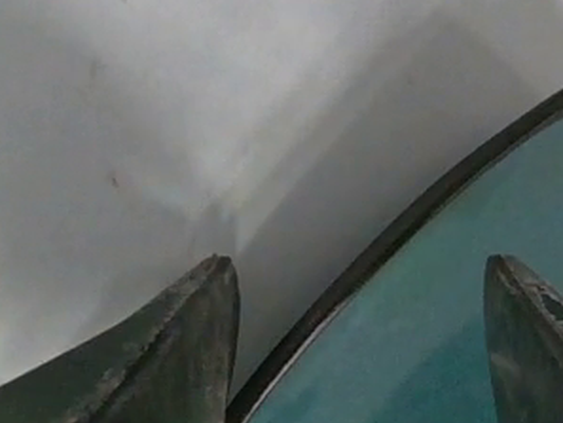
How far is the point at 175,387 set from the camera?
0.375 feet

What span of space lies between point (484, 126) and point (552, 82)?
23mm

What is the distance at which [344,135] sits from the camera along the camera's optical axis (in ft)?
0.531

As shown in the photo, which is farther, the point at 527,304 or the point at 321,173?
the point at 321,173

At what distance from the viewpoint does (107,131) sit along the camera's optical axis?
13.7cm

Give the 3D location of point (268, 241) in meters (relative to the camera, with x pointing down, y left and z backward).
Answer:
(0.006, 0.002, -0.160)

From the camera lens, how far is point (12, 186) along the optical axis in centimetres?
13.2

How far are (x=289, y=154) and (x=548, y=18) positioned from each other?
7.3cm

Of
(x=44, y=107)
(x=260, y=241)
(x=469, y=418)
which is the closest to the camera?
(x=44, y=107)

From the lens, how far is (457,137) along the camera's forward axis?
0.582 feet

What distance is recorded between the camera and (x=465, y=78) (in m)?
0.174

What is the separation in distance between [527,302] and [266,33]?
68 millimetres

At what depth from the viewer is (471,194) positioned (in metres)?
0.170

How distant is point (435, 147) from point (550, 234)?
3.4 centimetres

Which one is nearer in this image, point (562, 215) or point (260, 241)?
point (260, 241)

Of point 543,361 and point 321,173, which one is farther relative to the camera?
point 321,173

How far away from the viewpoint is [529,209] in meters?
0.177

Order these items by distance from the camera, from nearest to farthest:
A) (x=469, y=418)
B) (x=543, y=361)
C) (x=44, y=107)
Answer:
(x=543, y=361), (x=44, y=107), (x=469, y=418)

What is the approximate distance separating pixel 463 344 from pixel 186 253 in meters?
0.065

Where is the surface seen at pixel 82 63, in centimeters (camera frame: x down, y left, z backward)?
(-2.4, 3.1, -13.2)

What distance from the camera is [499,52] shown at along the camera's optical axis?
17.7 cm

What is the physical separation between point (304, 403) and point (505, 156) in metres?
0.067

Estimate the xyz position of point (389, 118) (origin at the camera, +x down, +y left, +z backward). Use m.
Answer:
(-0.019, -0.023, -0.166)
